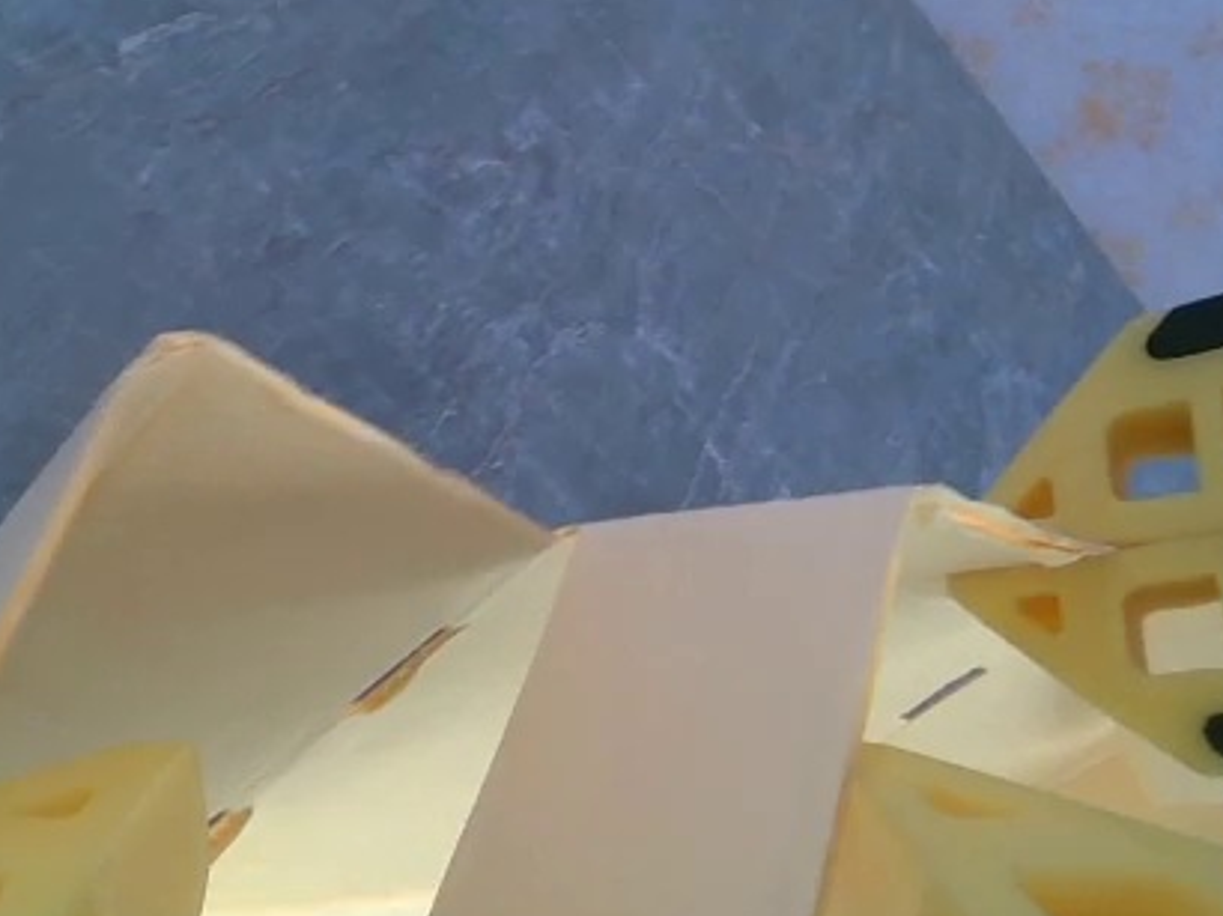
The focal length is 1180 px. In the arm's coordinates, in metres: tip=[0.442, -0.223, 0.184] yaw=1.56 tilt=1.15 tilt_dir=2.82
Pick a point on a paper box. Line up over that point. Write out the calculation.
Paper box: at (526, 753)
Going straight down, the gripper lands at: (462, 811)
Error right in the picture ~ 0.006 m
Error up in the picture ~ 0.005 m
Picture right, in the arm's axes = (cos(yaw), sin(yaw)) = (cos(1.56), sin(1.56)) = (0.011, 1.000)
Picture up, in the arm's axes = (-sin(yaw), cos(yaw)) = (-1.000, 0.011)
Move = error right * picture right + error up * picture up = 0.006 * (0.011, 1.000) + 0.005 * (-1.000, 0.011) = (-0.005, 0.006) m
New position = tip + move = (0.442, -0.223) + (-0.005, 0.006) = (0.437, -0.217) m
Length of the move = sqrt((-0.005)**2 + 0.006**2) = 0.008 m
Lined up already (within 0.02 m)? 0.008 < 0.02, so yes
